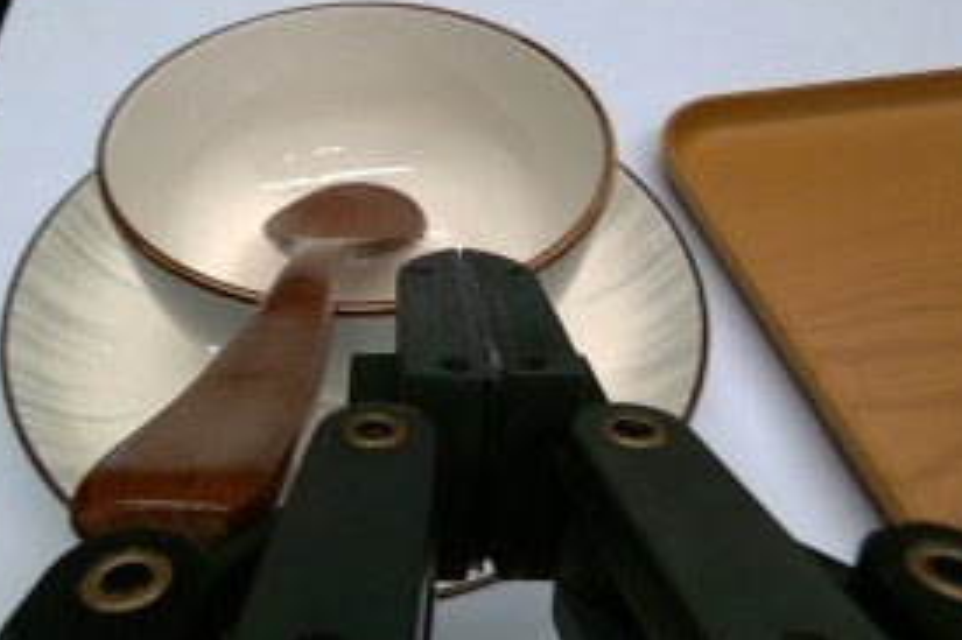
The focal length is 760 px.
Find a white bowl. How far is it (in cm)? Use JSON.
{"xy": [407, 96], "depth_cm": 21.8}
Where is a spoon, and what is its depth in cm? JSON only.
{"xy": [190, 480], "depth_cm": 7.4}
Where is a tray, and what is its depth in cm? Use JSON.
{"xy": [921, 204], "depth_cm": 26.4}
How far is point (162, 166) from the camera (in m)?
0.188
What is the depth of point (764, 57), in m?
0.332
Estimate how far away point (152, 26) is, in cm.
34.1
